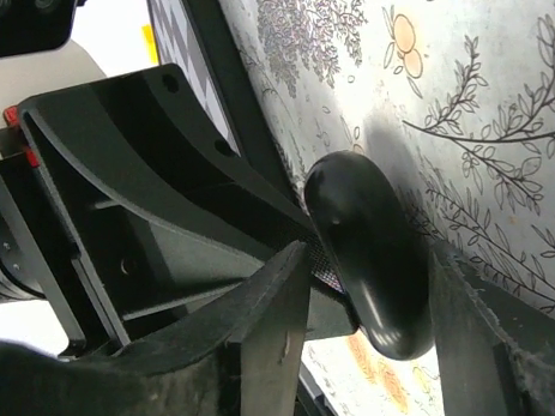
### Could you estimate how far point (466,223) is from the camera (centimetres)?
12.7 centimetres

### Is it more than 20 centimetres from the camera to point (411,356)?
No

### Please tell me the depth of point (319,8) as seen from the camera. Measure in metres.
0.172 metres

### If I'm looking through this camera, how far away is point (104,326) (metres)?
0.196 metres

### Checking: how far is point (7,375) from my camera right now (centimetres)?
3.7 centimetres

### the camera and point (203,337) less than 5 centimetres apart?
No

